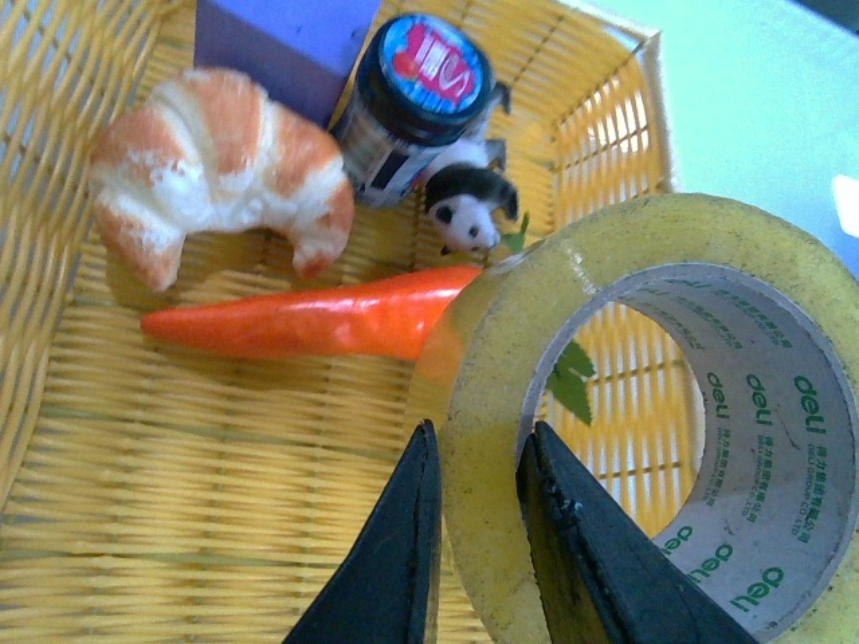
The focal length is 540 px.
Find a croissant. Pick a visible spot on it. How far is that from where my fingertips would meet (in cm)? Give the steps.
Where the fingertips would meet: at (475, 441), depth ~ 10.2 cm
Croissant: at (222, 167), depth ~ 19.1 cm
Forward = object depth - fingertip depth = 19.1 - 10.2 = 8.9 cm
Right of the fingertips ~ -8.3 cm
Down from the fingertips ~ -7.9 cm
Total distance = sqrt(forward**2 + right**2 + down**2) = sqrt(8.9**2 + (-8.3)**2 + (-7.9)**2) = 14.5 cm
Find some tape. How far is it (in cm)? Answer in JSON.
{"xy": [644, 430], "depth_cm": 23.6}
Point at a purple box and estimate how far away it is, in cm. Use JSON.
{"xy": [289, 40], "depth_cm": 19.5}
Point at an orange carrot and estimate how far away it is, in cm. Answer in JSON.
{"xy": [310, 324], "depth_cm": 20.0}
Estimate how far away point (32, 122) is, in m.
0.18
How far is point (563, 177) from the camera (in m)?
0.30
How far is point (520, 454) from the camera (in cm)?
9.3
